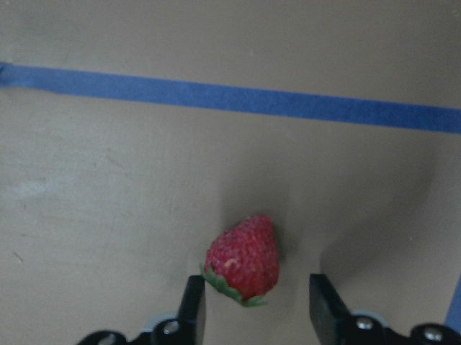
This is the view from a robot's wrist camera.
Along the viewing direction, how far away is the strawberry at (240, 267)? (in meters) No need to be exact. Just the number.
0.13
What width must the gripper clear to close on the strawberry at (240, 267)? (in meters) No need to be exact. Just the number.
0.03
